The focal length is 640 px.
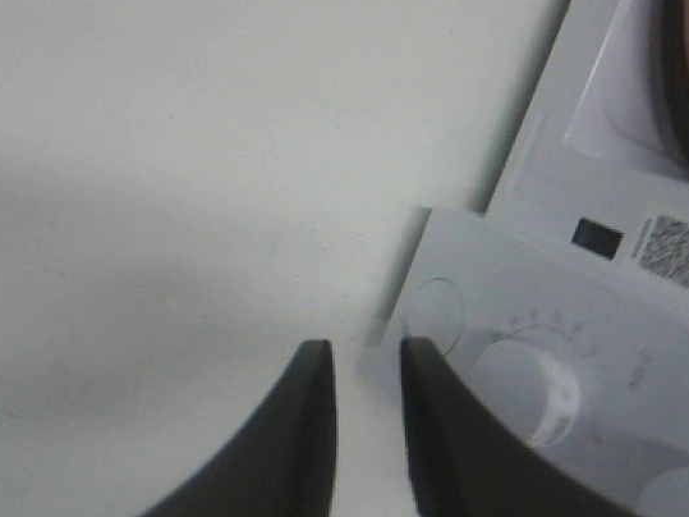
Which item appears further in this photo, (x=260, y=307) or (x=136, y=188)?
(x=260, y=307)

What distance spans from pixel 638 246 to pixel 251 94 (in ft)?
0.52

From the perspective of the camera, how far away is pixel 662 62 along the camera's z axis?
295 mm

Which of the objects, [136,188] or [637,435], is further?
[136,188]

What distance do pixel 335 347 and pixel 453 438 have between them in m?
0.25

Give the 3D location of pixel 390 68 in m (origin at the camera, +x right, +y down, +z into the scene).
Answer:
(0.021, -0.085, 0.282)

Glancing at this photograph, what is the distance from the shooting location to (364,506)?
385 mm

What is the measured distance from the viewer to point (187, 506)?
7.3 centimetres

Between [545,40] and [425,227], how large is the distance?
0.368ft

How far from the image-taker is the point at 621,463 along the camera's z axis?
0.684 feet

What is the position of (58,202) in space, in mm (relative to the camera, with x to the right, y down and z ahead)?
(-105, -21, 239)

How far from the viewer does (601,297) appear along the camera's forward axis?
0.23 meters

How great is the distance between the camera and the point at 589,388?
22.2 cm

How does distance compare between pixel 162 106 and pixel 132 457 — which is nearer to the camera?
pixel 162 106

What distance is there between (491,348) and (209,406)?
0.451 ft

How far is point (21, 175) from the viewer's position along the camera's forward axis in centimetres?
23.0

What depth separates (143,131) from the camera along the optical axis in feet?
0.80
